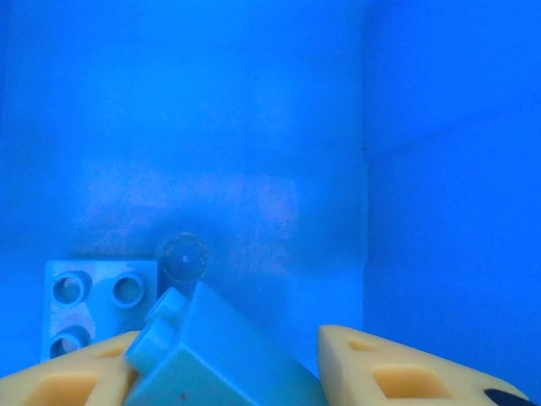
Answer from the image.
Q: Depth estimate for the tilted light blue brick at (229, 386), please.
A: 6.4 cm
